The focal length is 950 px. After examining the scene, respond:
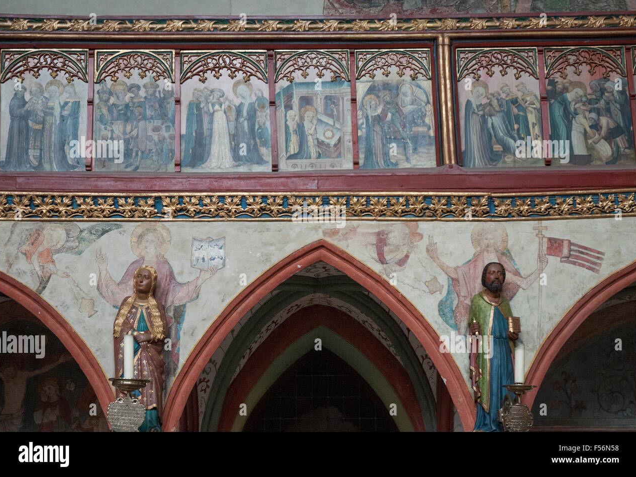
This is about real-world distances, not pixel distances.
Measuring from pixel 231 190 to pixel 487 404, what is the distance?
11.7 feet

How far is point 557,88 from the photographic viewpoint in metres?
11.1

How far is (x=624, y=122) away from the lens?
11060mm

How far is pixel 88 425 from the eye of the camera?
12.5 m

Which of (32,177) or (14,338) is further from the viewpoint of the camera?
(14,338)

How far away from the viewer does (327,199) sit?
10547 mm

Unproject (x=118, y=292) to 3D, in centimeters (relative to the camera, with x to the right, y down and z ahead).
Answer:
(-214, 57, 1022)

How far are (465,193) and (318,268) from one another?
2.33 metres

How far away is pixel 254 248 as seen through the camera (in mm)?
10399

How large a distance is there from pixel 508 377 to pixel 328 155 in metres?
3.21

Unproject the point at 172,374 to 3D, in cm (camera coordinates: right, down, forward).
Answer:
(-152, 143, 1001)

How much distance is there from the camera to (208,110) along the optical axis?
11.0 metres

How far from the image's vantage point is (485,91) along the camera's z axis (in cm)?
1112

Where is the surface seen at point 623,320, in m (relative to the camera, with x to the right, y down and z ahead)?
(4.06, 1.09, 12.68)

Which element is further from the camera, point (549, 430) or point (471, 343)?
point (549, 430)

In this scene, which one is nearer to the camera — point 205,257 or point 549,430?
point 205,257

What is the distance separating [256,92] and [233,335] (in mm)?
3319

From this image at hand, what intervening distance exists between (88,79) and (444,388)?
5.93 meters

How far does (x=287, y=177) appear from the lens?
10578 mm

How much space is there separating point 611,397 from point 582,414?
18.0 inches

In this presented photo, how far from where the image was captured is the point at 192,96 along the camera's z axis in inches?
434
